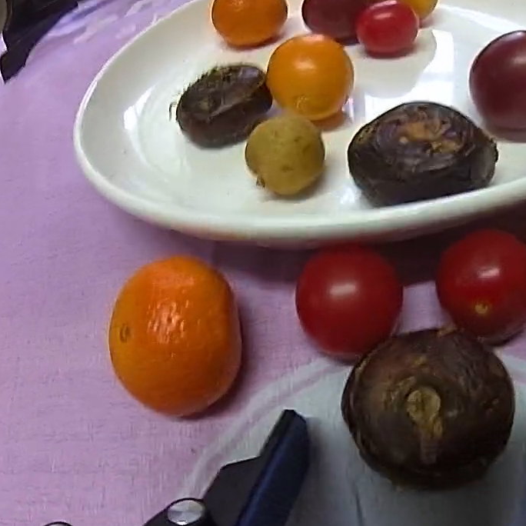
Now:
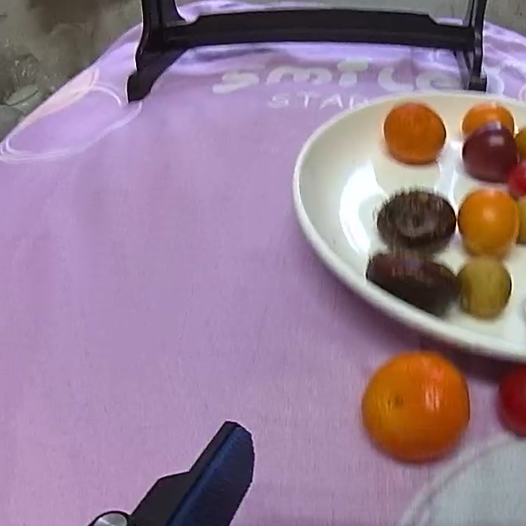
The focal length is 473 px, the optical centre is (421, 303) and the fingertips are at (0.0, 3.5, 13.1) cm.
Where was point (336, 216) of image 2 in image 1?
[142, 123]
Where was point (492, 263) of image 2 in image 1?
[292, 118]
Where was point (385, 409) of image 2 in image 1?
[118, 346]
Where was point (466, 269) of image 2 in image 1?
[255, 133]
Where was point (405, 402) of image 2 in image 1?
[131, 332]
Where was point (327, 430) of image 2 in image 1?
[102, 383]
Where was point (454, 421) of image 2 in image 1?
[212, 349]
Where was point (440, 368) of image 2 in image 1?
[188, 275]
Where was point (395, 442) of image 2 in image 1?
[144, 390]
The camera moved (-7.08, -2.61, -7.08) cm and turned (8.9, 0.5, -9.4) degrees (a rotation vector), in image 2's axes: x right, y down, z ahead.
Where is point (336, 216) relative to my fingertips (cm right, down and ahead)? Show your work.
In image 1: (142, 123)
Lens distortion: too large to triangulate
Depth by eye ≈ 26.5 cm
Right of the camera ≈ -4.9 cm
Down from the camera ≈ -5.0 cm
From the fingertips = (right, down, depth) − fingertips = (-4.9, -5.0, 26.5) − (0.0, 3.5, 13.1) = (-4.9, -8.5, 13.4) cm
Would closing now pinch that exact spot? no
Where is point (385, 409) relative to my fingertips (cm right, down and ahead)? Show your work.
In image 1: (118, 346)
Lens distortion: too large to triangulate
Depth by eye ≈ 17.6 cm
Right of the camera = (x − centre x) × depth / focal length = (385 − 421) × 17.6 / 473 = -1.3 cm
Down from the camera = (y − centre y) × depth / focal length = (409 − 303) × 17.6 / 473 = 3.9 cm
From the fingertips = (right, down, depth) − fingertips = (-1.3, 3.9, 17.6) − (0.0, 3.5, 13.1) = (-1.3, 0.4, 4.5) cm
Would closing now pinch that exact spot? no
